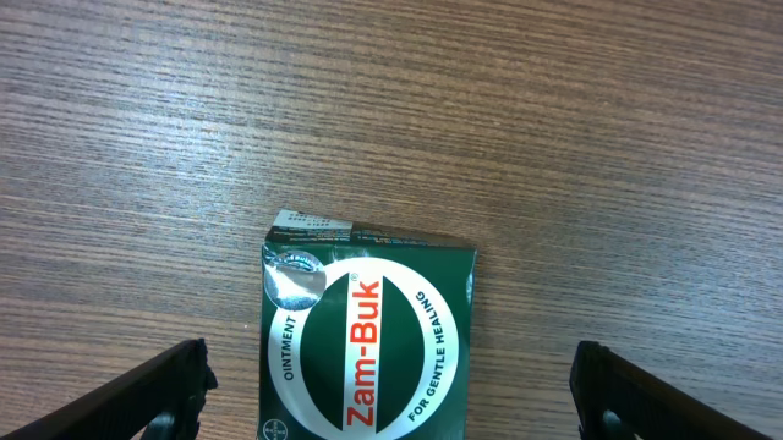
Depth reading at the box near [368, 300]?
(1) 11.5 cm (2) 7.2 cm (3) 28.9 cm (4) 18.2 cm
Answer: 1
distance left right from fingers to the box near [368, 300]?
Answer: 0.6 cm to the left
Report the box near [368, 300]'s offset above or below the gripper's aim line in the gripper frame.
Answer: 0.1 cm up
